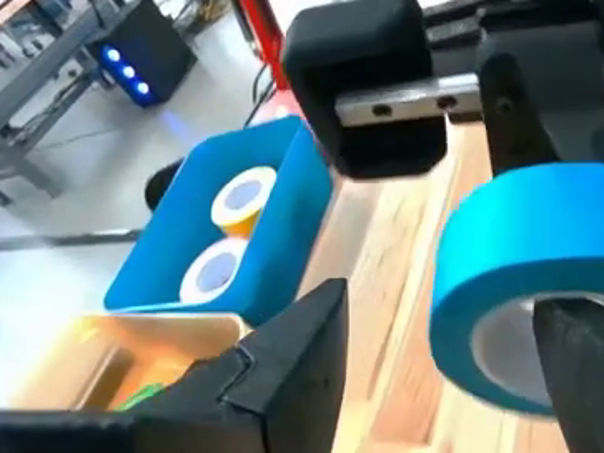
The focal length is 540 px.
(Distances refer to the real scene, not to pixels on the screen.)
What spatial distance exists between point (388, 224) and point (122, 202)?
8.223 ft

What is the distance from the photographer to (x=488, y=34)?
141mm

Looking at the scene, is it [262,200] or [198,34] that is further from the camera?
[198,34]

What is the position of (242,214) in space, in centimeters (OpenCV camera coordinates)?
(-4.3, -1.0, 42.4)

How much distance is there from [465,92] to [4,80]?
391.2 cm

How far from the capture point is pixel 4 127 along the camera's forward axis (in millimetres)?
3260

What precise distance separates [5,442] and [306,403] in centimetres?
4.3

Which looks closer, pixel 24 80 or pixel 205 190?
pixel 205 190

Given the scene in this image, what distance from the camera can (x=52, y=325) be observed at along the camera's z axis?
2325 mm

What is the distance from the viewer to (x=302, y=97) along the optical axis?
15.9cm

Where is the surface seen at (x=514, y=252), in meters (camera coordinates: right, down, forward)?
(0.038, 0.005, 0.091)

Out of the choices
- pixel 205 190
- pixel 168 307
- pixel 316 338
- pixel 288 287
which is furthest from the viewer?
pixel 205 190

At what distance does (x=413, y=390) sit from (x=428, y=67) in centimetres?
20.9

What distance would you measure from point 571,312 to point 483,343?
2.4 centimetres

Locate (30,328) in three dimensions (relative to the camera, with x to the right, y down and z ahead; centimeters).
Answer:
(-108.1, 41.5, 240.3)

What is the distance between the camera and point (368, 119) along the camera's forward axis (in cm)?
16.7

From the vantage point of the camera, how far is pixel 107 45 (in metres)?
3.153

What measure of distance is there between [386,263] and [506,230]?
0.953 ft

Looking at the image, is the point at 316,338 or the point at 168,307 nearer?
the point at 316,338

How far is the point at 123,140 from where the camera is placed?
327.2 cm

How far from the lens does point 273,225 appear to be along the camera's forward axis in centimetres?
39.5

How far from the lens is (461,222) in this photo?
0.107 metres

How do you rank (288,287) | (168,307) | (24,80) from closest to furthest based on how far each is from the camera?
(168,307) → (288,287) → (24,80)
